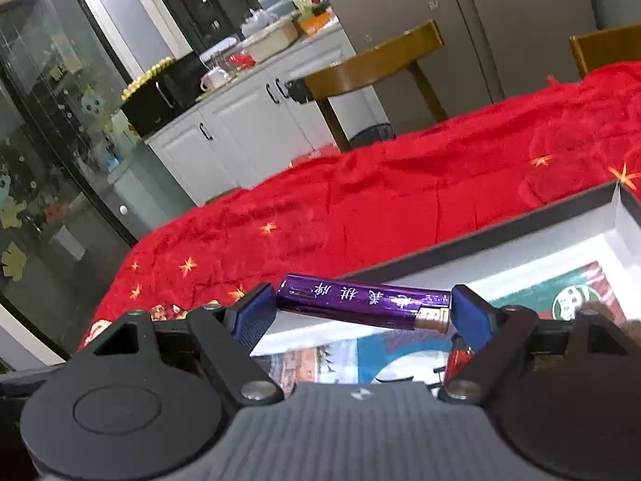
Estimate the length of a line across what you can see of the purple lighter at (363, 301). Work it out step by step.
True size ≈ 1.5 cm
Edges: (361, 323), (366, 284)
Size in pixels = √((366 − 361)² + (323 − 284)²) = 39 px
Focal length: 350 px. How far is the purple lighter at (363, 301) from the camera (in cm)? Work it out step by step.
Depth = focal length × true size ÷ size in pixels = 350 × 1.5 ÷ 39 = 13.5 cm
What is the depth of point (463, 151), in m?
0.32
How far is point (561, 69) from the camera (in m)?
1.10
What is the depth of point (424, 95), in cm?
96.6
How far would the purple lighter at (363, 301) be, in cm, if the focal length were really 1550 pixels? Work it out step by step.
Depth = focal length × true size ÷ size in pixels = 1550 × 1.5 ÷ 39 = 59.6 cm
